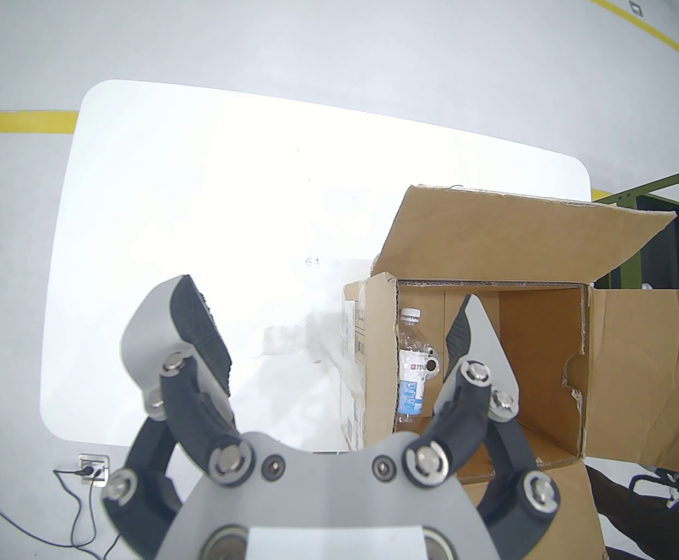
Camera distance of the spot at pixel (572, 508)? 28cm
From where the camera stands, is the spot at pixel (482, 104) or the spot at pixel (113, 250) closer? The spot at pixel (113, 250)
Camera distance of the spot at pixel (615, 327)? 32cm
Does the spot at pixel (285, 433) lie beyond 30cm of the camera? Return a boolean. True
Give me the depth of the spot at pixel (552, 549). 26cm
